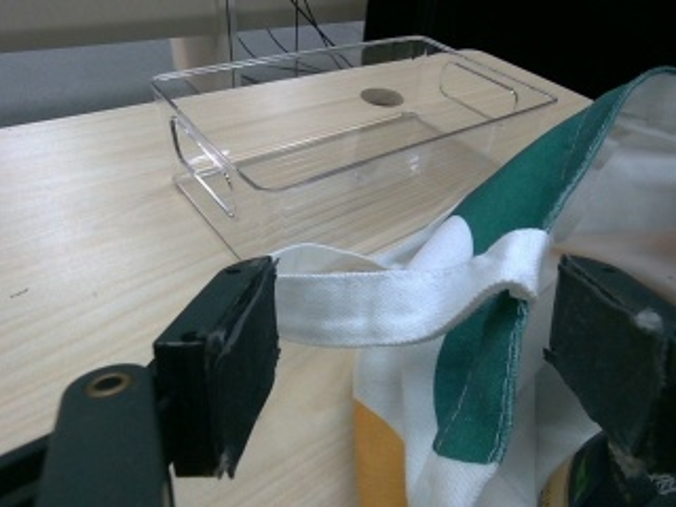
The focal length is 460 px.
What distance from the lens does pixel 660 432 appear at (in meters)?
0.06

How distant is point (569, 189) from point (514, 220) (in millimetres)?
29

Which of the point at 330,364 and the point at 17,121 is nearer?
the point at 330,364

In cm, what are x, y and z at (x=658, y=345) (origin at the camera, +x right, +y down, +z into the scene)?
(4.7, 1.4, 6.3)

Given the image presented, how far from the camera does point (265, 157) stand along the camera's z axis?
39.2 centimetres

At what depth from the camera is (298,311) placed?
5.74 inches

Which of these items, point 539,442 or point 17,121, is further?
point 17,121

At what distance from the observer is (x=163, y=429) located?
0.07 meters

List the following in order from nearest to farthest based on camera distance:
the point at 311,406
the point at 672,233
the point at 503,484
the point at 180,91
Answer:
the point at 503,484
the point at 311,406
the point at 672,233
the point at 180,91

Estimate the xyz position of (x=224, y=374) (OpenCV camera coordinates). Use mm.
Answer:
(-17, 19, 73)

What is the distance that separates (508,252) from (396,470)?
85 millimetres

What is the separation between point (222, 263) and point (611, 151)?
0.762 feet

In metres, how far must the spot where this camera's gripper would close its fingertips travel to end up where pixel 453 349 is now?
0.04

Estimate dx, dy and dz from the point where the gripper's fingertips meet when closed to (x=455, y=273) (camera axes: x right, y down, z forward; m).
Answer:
(0.014, -0.002, 0.020)

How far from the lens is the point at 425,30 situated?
1.36 m

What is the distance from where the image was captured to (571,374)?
0.289 feet

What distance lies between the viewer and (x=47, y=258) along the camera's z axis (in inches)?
11.44

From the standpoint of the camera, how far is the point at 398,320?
138 mm

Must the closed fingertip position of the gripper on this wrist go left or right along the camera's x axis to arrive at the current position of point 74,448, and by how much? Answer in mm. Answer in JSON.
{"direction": "left", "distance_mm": 50}

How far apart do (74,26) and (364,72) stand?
50.08 inches

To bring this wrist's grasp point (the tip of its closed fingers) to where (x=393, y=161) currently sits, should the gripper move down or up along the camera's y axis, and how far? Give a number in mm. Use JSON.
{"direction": "up", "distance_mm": 64}

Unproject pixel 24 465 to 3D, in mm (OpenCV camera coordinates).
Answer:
(-40, 27, 62)

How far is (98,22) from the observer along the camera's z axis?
137.3cm

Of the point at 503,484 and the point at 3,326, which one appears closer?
the point at 503,484

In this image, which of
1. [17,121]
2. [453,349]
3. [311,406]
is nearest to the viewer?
[453,349]

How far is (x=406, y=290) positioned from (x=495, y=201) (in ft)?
0.21

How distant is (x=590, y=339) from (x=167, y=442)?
0.07 metres
